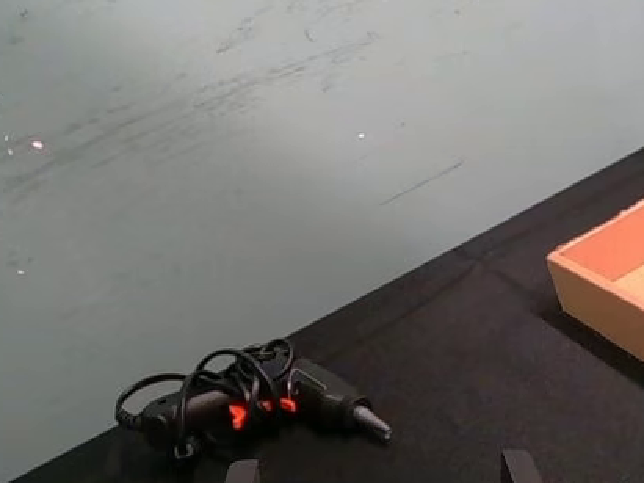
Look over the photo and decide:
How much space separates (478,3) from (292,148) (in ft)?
0.91

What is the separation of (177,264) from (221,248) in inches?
2.07

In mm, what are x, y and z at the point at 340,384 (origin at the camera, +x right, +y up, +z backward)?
(11, -83, -358)

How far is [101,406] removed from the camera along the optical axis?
754mm

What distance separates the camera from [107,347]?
28.80 inches

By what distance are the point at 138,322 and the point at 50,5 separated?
349 millimetres

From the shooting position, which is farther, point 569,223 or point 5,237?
point 5,237

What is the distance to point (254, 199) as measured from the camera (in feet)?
2.35

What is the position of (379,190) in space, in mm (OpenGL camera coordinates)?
(71, 62, -752)

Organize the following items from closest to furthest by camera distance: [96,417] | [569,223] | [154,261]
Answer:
[569,223] → [154,261] → [96,417]

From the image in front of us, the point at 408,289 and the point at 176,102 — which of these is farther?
the point at 176,102

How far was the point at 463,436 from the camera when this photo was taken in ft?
1.02

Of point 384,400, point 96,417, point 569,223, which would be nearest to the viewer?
point 384,400

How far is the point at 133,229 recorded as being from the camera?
69.5 cm

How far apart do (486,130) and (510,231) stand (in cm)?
32.7

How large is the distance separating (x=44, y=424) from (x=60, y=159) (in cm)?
31.8

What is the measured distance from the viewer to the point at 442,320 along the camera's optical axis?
0.41 m

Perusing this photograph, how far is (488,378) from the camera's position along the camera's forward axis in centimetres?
34.1

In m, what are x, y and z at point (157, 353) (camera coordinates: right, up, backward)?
(-0.196, -0.134, -0.750)

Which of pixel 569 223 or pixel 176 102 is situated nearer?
pixel 569 223

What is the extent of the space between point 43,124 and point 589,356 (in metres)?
0.56

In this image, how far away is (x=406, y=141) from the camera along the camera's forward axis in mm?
741

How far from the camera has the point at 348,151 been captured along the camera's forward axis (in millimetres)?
726
